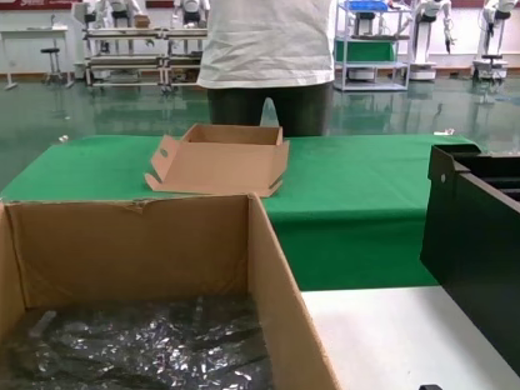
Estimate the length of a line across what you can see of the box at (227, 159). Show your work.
Real size ≈ 29.5 cm
Endpoints: (154, 156), (286, 163)
Size in the image = √((286 - 154)² + (163 - 156)²) = 132 px
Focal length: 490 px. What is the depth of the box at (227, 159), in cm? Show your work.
Depth = focal length · real size / size in the image = 490 · 29.5 / 132 = 109.5 cm
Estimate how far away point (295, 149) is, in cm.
132.8
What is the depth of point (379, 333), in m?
0.532
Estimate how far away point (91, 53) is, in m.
7.592
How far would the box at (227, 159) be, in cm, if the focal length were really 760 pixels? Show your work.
Depth = focal length · real size / size in the image = 760 · 29.5 / 132 = 169.8 cm
